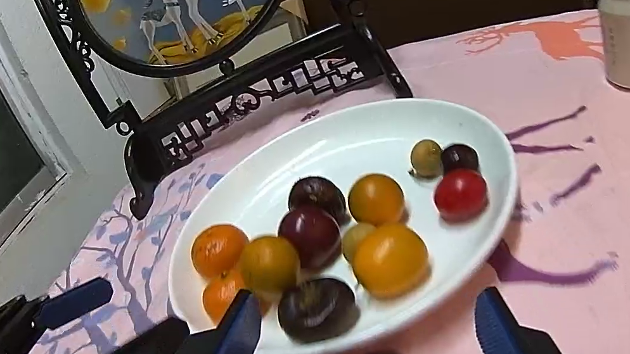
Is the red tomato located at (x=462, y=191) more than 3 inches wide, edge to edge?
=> no
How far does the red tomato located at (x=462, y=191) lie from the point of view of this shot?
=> 8.8 inches
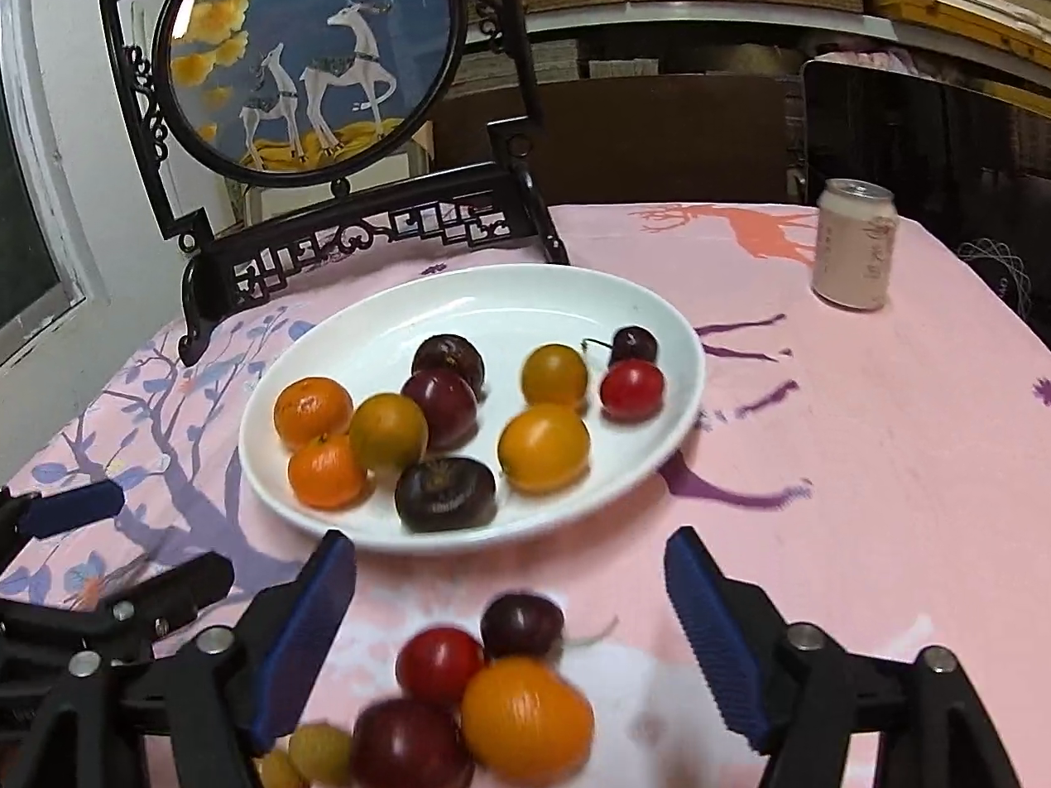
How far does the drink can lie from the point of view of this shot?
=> 10.9 inches
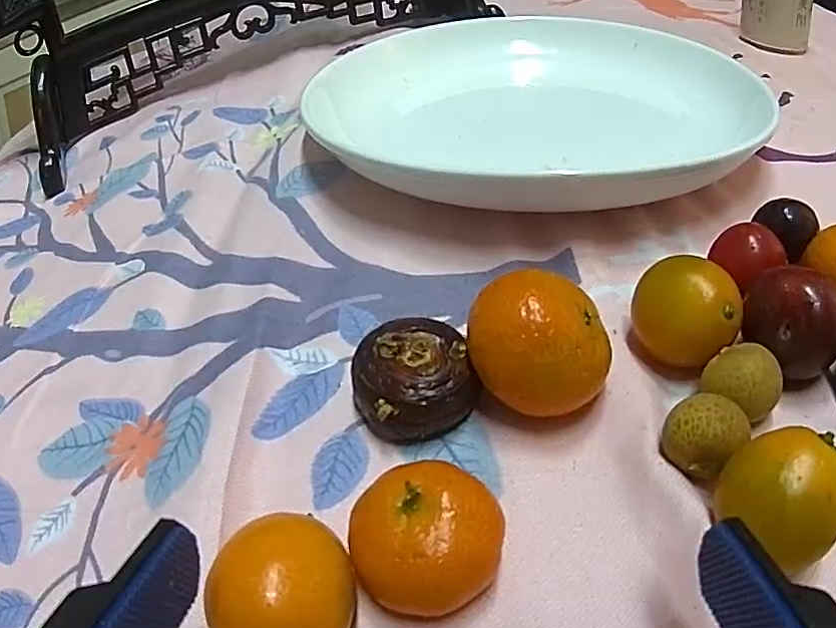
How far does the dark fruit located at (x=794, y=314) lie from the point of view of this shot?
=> 6.7 inches
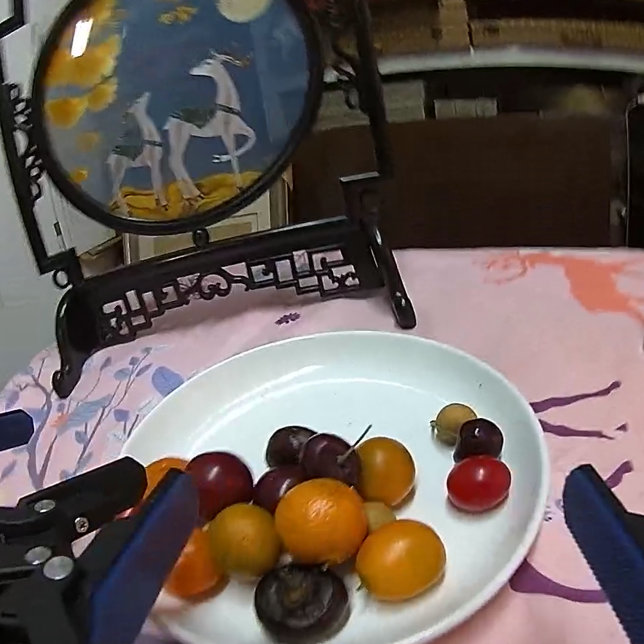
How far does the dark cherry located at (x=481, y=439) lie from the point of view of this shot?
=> 9.3 inches
